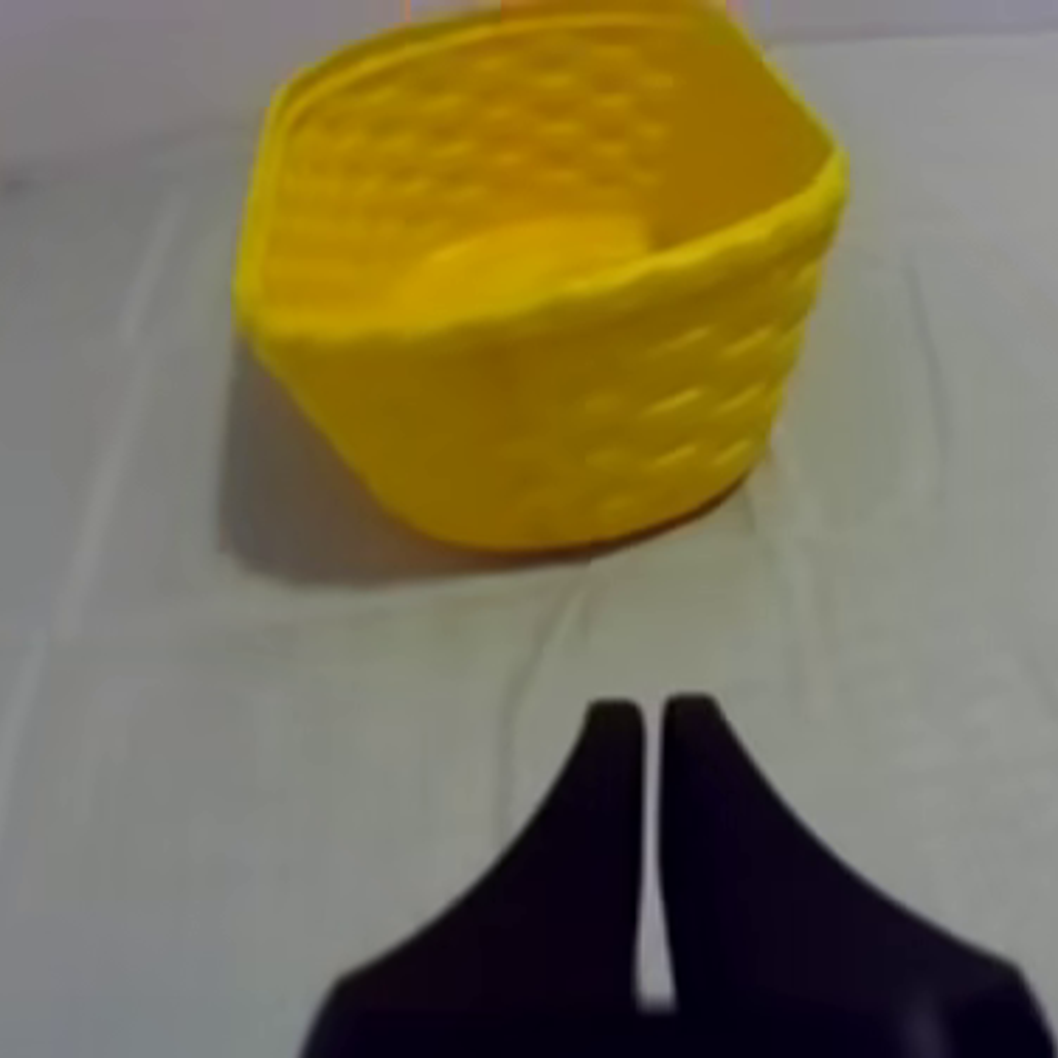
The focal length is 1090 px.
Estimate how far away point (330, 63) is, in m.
0.421
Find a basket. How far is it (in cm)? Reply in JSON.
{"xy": [536, 313], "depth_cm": 27.1}
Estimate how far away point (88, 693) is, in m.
0.343
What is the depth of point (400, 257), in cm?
47.2
